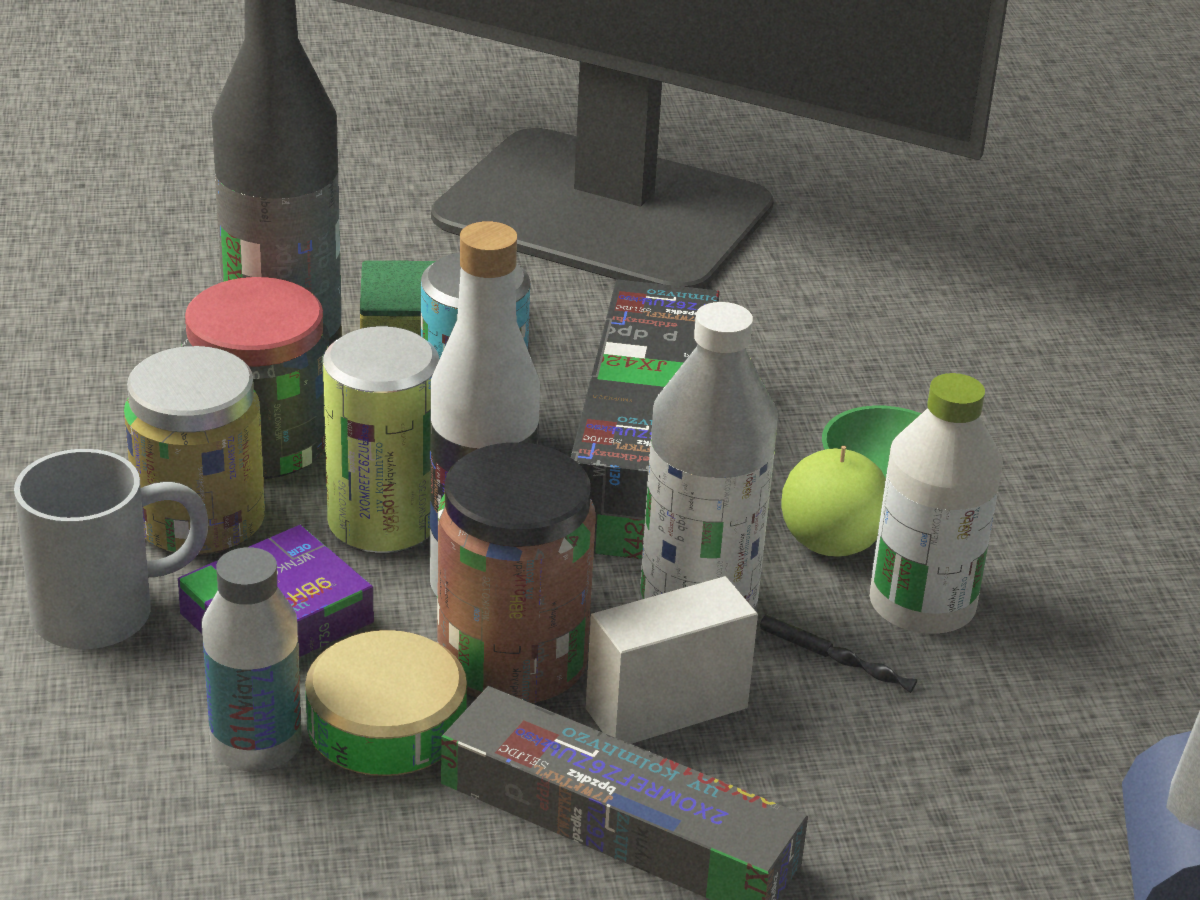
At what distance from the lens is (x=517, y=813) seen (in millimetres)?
1171

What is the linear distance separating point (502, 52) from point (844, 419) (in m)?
0.612

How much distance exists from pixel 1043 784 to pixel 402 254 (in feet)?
2.128

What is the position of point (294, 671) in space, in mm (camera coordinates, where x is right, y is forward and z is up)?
(-157, 1173, -114)

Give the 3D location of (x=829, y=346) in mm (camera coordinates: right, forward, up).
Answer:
(157, 1558, 71)

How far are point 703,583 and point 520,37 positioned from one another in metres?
0.566

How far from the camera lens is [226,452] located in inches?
51.08

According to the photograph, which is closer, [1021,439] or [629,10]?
[1021,439]

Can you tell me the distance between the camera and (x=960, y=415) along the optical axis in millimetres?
1242

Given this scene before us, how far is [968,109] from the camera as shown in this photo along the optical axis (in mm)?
1519

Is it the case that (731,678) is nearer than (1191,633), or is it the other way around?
(731,678)

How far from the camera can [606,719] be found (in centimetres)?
121.8

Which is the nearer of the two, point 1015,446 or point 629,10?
point 1015,446

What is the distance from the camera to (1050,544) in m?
1.385

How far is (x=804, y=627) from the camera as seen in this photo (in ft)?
4.295

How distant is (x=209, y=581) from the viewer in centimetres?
127.5

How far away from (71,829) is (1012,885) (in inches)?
18.73
